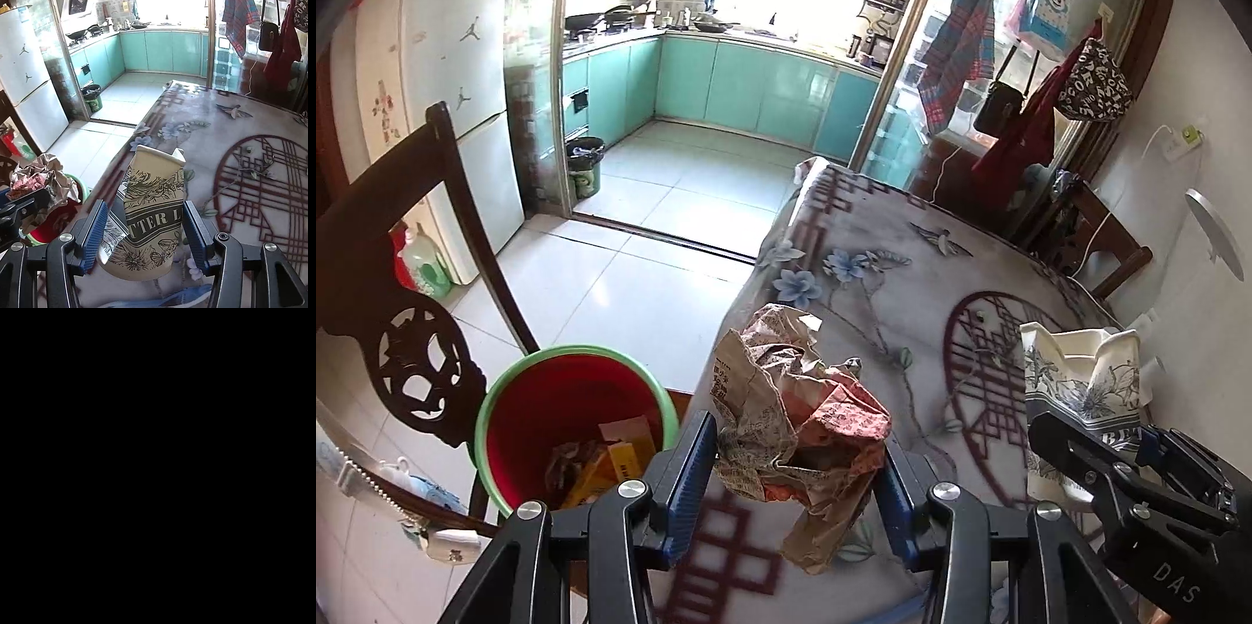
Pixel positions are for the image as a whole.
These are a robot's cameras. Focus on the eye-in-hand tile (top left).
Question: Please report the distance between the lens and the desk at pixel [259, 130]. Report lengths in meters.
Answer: Approx. 0.458 meters.

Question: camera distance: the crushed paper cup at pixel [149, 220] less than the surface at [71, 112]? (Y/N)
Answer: Y.

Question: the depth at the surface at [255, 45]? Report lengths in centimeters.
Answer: Approx. 75.3 centimeters.

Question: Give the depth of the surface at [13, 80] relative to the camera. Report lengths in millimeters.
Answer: Approx. 972 millimeters.

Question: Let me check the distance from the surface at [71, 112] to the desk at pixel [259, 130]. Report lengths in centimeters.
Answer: Approx. 194.9 centimeters.

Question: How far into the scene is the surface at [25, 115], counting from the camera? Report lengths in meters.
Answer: Approx. 1.208 meters.

